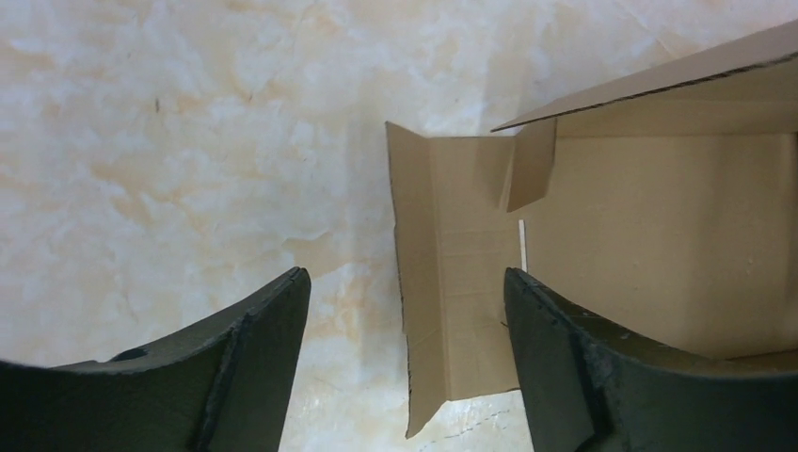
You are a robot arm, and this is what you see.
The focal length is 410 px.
The lateral offset of the cardboard @ <644, 171> from the gripper fingertips is 182 mm right.
The axial distance from the jaws to the cardboard @ <644, 171> is 150 mm.
